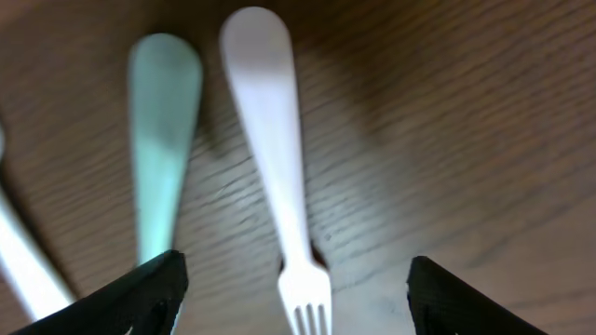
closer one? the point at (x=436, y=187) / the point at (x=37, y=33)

point at (x=37, y=33)

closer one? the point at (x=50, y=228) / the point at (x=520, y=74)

point at (x=520, y=74)

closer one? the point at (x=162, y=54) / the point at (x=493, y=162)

point at (x=162, y=54)

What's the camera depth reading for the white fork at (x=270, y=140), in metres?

0.116

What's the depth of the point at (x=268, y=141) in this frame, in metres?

0.117

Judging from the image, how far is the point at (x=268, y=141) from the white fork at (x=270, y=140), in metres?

0.001

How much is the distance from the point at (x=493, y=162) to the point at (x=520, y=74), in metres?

0.035

